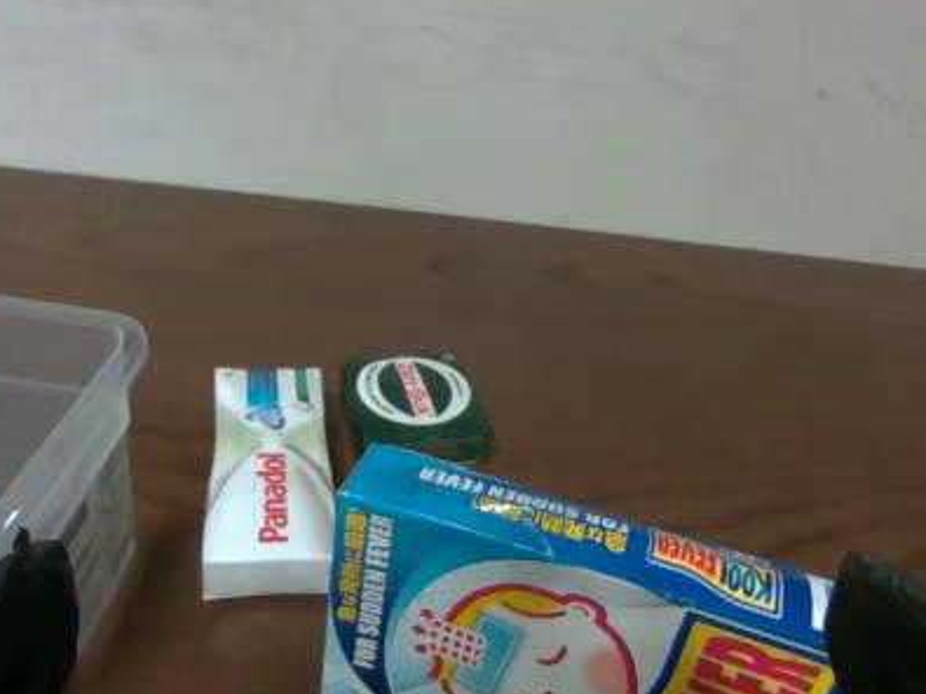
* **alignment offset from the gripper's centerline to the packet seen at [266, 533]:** Left: 69 mm, then down: 113 mm.
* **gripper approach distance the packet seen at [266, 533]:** 152 mm.
